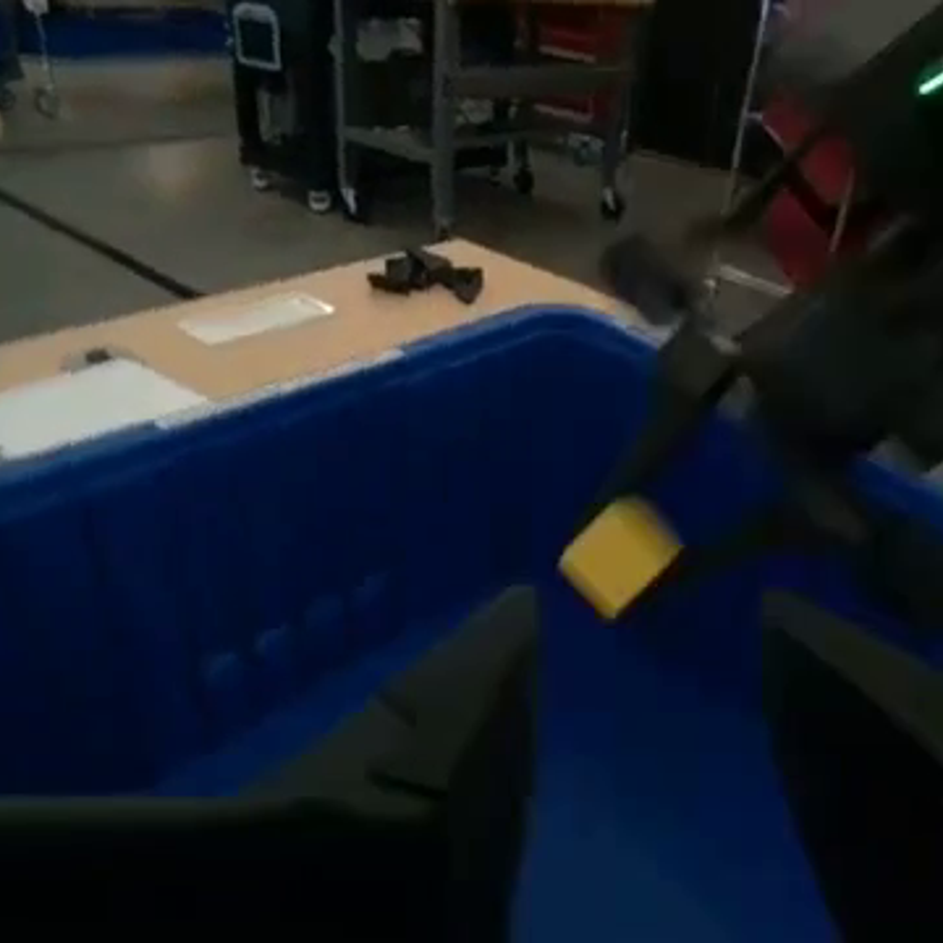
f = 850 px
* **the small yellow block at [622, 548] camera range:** 12.8 inches
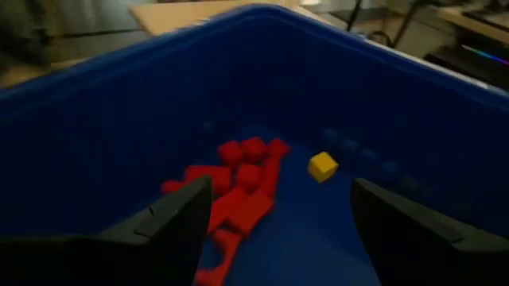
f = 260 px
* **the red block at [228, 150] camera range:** 15.6 inches
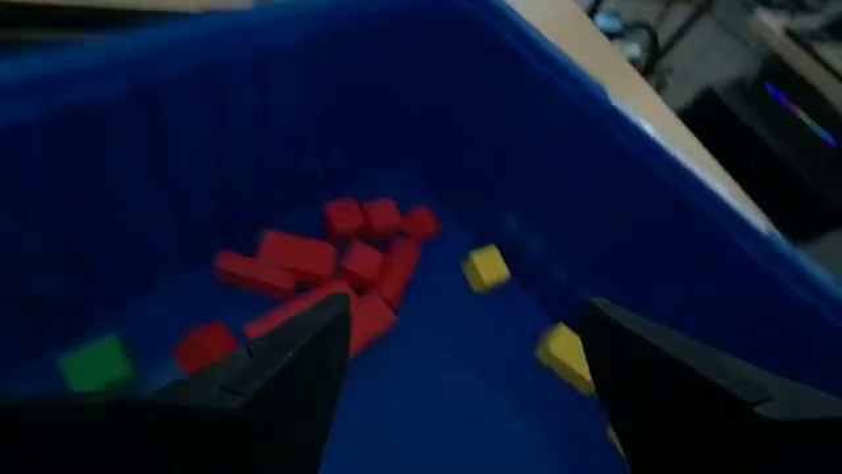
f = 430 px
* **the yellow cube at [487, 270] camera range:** 15.8 inches
